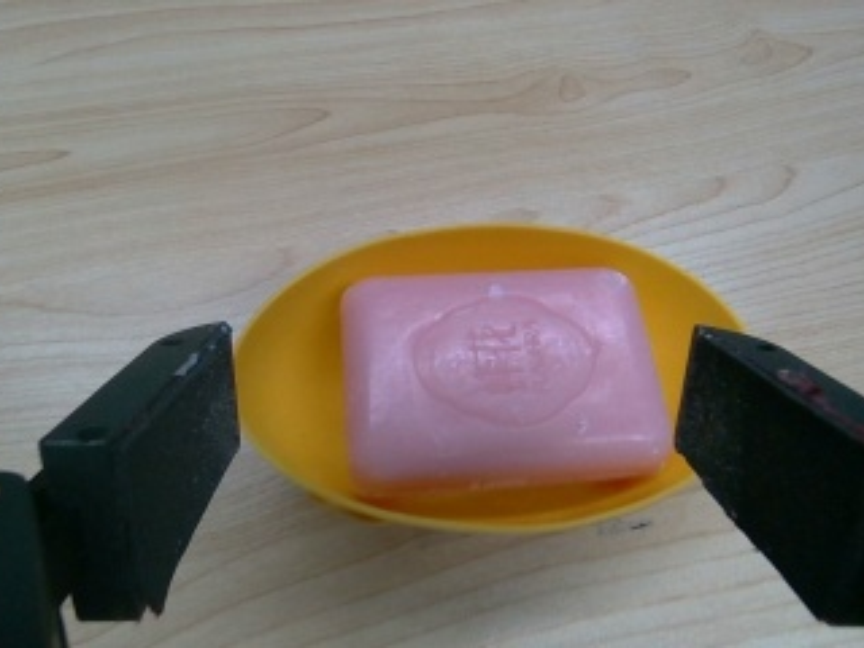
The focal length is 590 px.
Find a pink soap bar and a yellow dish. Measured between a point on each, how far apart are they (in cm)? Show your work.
Pink soap bar: at (500, 371), depth ≈ 13.7 cm
Yellow dish: at (290, 355), depth ≈ 14.9 cm
Gap in the image plane ≈ 5.2 cm
Depth gap = 14.9 - 13.7 = 1.2 cm
Distance = sqrt(gap in the image plane^2 + depth gap^2) = sqrt(5.2^2 + 1.2^2) = 5.3 cm
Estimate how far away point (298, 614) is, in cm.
16.3
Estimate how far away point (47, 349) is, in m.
0.19
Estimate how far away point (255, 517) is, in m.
0.17
